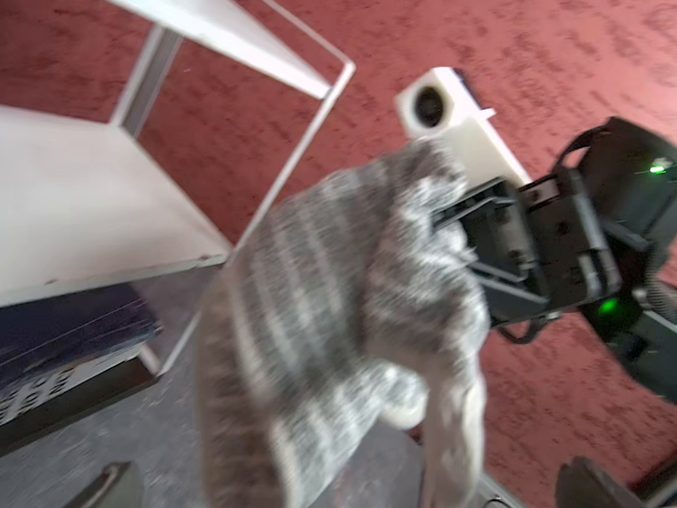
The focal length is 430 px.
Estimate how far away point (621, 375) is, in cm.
63.8
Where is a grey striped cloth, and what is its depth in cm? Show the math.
Location: (344, 298)
Edges: (198, 360), (487, 314)
Apparent size = √((487 - 198)² + (360 - 314)²) = 293 px
Real size ≈ 11.0 cm
Distance from the camera = focal length · real size / apparent size = 430 · 11.0 / 293 = 16.1 cm
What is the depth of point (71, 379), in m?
0.382
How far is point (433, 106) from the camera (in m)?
0.250
